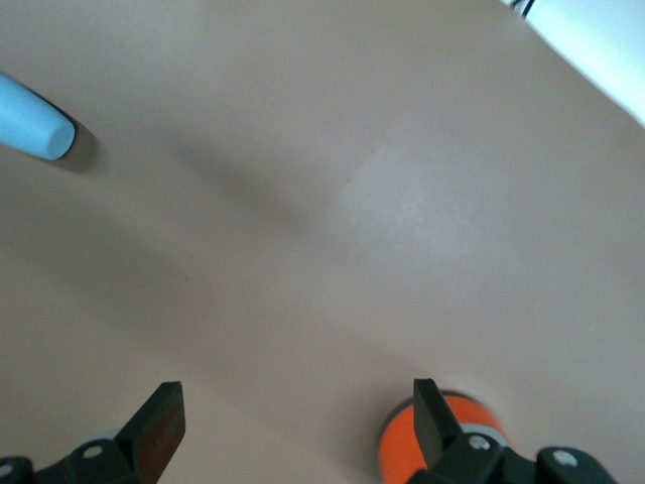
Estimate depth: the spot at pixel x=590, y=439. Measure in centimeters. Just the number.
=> 56.3
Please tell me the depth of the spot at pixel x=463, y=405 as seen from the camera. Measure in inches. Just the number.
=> 20.4
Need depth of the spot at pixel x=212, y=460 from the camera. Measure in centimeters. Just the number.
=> 57.9
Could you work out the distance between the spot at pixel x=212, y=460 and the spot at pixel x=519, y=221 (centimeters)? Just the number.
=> 55.7
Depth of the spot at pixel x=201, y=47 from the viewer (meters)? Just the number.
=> 0.480
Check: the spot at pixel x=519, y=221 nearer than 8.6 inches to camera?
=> No
